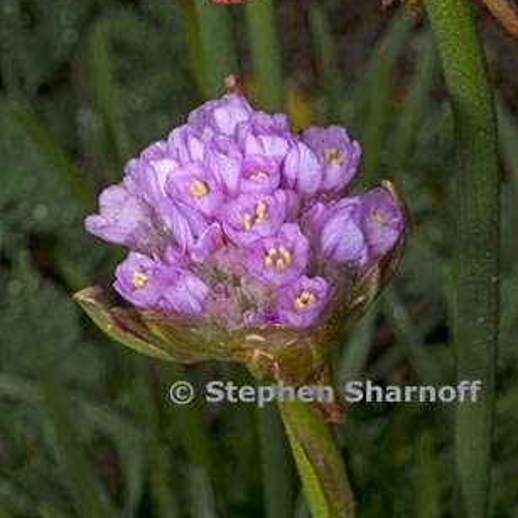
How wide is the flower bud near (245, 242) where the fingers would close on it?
21 millimeters
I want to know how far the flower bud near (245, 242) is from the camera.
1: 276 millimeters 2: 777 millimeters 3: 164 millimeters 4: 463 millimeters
3
